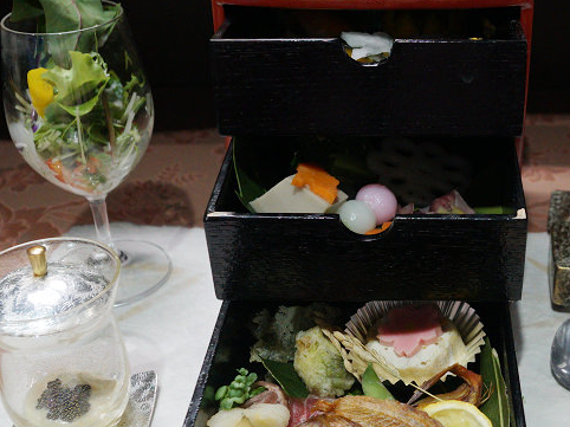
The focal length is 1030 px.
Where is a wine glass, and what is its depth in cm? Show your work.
Pixel: (85, 123)
Endpoints: (33, 21), (144, 296)
Apparent size = √((144 - 33)² + (296 - 21)²) = 297 px
Real size ≈ 15.1 cm
Distance = focal length · real size / apparent size = 1030 · 15.1 / 297 = 52.4 cm
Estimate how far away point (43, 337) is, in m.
0.448
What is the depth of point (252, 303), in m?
0.516
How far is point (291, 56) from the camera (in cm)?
47.0
